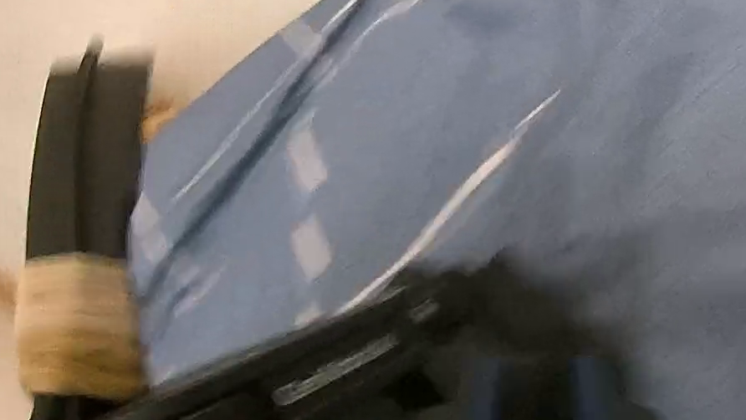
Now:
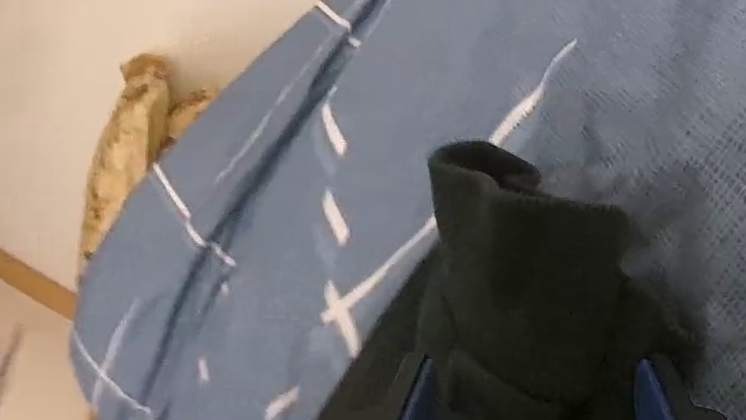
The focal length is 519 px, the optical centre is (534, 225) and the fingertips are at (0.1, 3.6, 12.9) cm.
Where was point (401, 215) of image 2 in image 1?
[378, 246]
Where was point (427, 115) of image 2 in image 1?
[398, 155]
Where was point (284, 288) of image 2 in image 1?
[254, 305]
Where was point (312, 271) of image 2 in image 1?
[281, 292]
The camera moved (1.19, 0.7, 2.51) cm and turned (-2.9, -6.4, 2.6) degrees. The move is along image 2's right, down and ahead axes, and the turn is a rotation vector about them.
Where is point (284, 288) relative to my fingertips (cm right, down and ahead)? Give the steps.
Same point in image 1: (254, 305)
Lens distortion: too large to triangulate
Depth ≈ 32.0 cm
Right of the camera ≈ -16.9 cm
Down from the camera ≈ 4.3 cm
From the fingertips = (right, down, depth) - fingertips = (-16.9, 4.3, 32.0) - (0.1, 3.6, 12.9) = (-17.0, 0.7, 19.1) cm
If I closed now, would that point be between the fingertips? no
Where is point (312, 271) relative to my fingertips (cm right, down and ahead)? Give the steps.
Same point in image 1: (281, 292)
Lens distortion: too large to triangulate
Depth ≈ 29.9 cm
Right of the camera ≈ -13.7 cm
Down from the camera ≈ 2.9 cm
From the fingertips = (right, down, depth) - fingertips = (-13.7, 2.9, 29.9) - (0.1, 3.6, 12.9) = (-13.8, -0.7, 17.0) cm
If I closed now, would that point be between the fingertips? no
